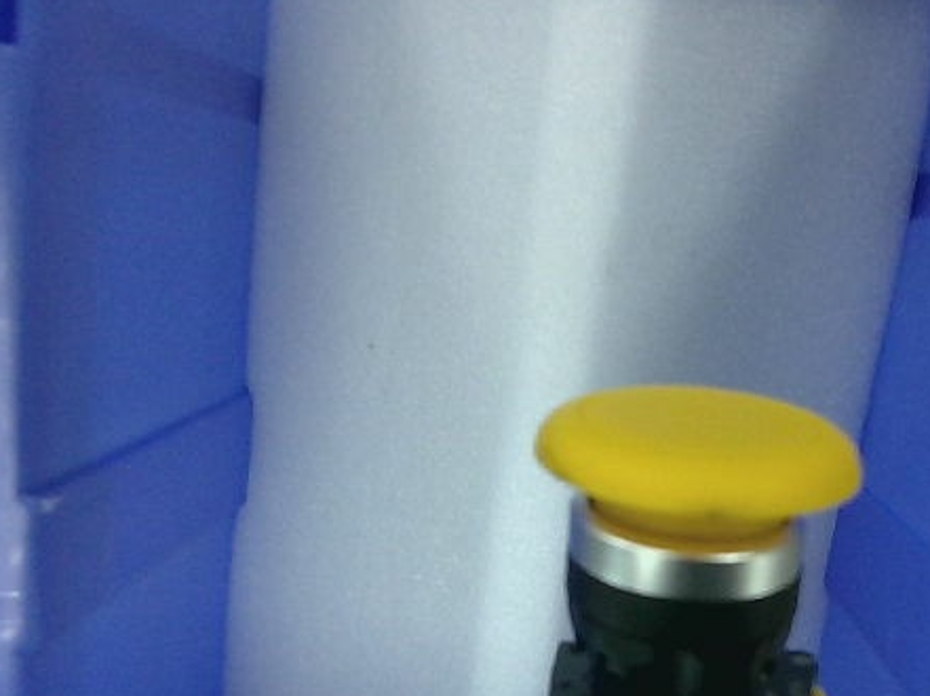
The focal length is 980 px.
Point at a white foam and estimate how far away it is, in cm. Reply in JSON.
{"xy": [543, 190], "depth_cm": 26.3}
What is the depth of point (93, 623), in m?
0.207
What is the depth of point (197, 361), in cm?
24.1
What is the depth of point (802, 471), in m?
0.127
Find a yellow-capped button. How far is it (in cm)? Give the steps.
Location: (684, 465)
Edge pixels: (545, 466), (859, 466)
Size in pixels = 859 - 545 = 314 px
Real size ~ 4.2 cm
Distance = focal length * real size / size in pixels = 980 * 4.2 / 314 = 13.1 cm
